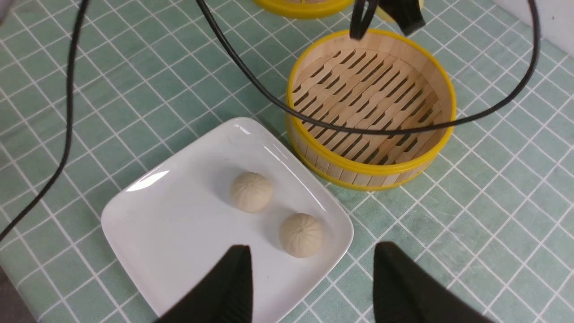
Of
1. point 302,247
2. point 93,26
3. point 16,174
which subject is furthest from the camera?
point 93,26

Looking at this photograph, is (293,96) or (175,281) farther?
(293,96)

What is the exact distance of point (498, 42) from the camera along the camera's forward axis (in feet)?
2.227

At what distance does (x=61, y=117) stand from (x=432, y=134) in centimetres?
51.1

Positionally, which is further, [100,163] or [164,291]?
[100,163]

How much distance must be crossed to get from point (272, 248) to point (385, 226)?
0.149m

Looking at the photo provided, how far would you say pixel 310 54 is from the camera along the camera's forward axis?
1.879ft

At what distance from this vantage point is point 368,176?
1.654 ft

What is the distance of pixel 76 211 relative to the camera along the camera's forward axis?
20.07 inches

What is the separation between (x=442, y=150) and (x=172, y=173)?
376 millimetres

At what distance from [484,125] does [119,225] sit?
0.522 m

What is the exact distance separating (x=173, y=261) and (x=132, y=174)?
0.134 metres

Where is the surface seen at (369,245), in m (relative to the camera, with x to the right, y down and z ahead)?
(0.094, 0.097, 0.514)

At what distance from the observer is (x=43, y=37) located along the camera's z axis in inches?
24.71

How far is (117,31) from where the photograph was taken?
0.641m

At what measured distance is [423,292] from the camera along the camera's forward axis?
8.7 centimetres

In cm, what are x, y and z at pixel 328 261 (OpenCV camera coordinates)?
(4.1, 11.2, 49.3)

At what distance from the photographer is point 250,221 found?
1.686ft

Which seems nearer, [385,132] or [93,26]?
[385,132]

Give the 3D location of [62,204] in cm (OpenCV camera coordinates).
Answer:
(-29.2, 4.5, 51.3)

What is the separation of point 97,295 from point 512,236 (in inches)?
20.29

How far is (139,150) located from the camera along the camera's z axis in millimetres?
552

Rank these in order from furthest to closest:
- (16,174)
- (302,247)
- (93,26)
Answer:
(93,26) > (16,174) > (302,247)
